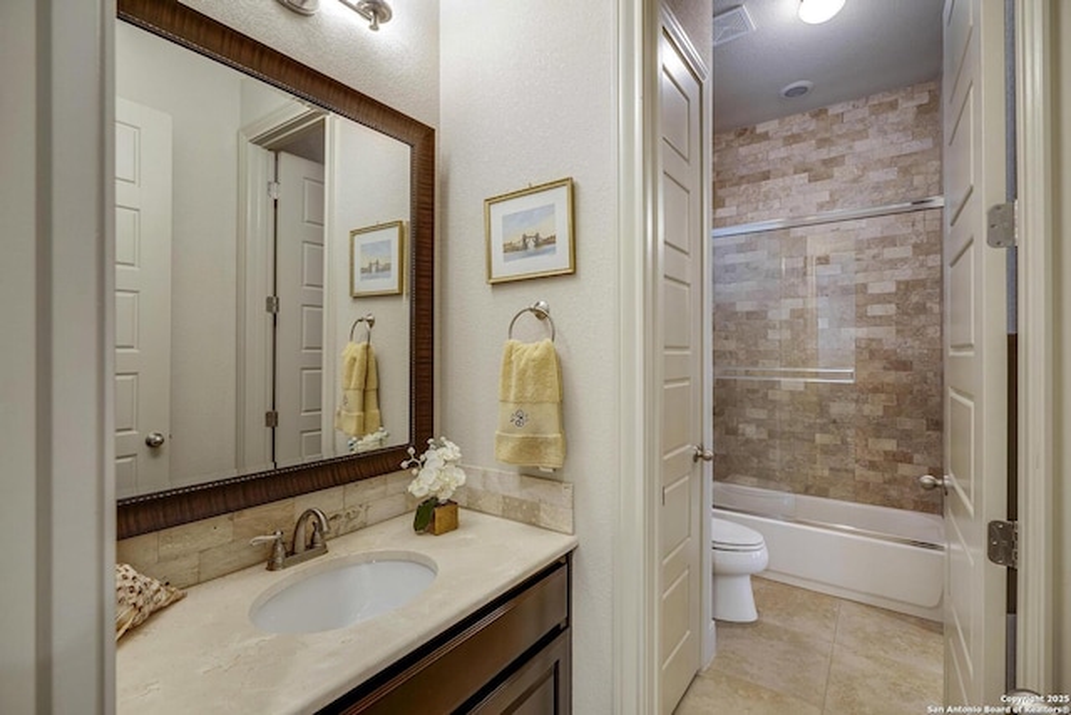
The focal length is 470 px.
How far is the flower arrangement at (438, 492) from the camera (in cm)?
141.8
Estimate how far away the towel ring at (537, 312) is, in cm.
144.1
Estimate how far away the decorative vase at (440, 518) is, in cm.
139.5
